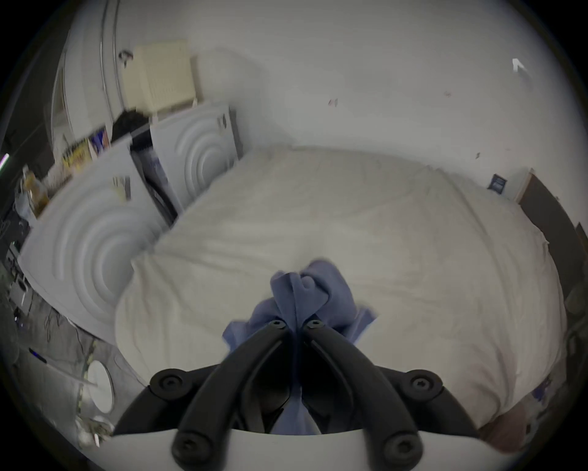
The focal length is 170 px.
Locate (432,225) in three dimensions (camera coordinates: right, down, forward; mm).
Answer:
(440, -32, 441)

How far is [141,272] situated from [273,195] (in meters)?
0.48

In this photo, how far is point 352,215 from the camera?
1.587 ft

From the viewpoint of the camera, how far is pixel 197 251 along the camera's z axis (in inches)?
16.69

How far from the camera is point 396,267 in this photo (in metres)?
0.36

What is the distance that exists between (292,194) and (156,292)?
1.628 ft

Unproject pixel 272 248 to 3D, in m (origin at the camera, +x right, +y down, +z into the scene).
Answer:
(-0.052, 0.030, 0.419)

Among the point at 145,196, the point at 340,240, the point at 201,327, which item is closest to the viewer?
the point at 201,327

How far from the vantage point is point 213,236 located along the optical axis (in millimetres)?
456

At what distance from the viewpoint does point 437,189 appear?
1.900ft

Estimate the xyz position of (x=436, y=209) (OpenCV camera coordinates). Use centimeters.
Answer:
(52.0, -9.7, 49.4)

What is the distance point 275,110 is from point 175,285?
3.448ft

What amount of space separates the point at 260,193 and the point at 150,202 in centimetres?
44.5

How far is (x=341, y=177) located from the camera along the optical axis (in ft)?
2.08

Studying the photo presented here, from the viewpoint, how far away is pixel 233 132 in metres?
1.07

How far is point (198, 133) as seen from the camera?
0.67 metres

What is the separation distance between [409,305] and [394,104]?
0.97 m

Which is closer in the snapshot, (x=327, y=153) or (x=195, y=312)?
(x=195, y=312)

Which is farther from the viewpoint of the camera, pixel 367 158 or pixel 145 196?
pixel 367 158

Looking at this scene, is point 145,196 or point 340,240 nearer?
point 340,240

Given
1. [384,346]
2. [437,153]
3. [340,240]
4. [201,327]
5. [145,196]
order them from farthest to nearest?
[437,153] > [145,196] > [340,240] > [201,327] > [384,346]

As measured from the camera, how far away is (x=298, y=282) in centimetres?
13.3

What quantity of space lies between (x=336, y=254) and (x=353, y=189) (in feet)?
0.96
